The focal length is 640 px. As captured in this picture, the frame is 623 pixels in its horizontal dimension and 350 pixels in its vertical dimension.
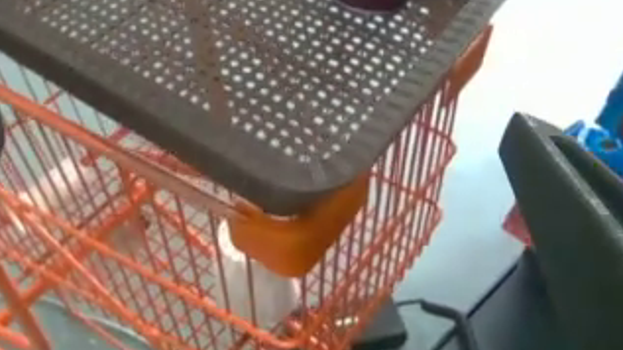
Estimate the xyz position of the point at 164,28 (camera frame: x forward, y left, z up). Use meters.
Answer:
(0.476, 0.112, 0.111)

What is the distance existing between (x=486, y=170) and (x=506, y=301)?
31.0 cm

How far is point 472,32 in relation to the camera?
37.5 cm

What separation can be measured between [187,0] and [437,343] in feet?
2.732

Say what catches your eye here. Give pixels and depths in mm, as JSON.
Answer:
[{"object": "basket", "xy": [223, 160], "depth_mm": 309}]

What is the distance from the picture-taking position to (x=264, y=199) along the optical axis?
30.5 centimetres

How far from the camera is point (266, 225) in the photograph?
0.325 metres

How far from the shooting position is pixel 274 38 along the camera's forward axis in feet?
1.566

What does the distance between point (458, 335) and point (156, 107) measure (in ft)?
3.052

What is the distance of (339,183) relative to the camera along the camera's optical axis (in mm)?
298

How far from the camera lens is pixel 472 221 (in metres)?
1.313

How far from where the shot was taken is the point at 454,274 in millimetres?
1248

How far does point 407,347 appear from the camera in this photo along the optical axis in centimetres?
114.3

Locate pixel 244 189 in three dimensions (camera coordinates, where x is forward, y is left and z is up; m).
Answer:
(0.312, 0.033, -0.007)
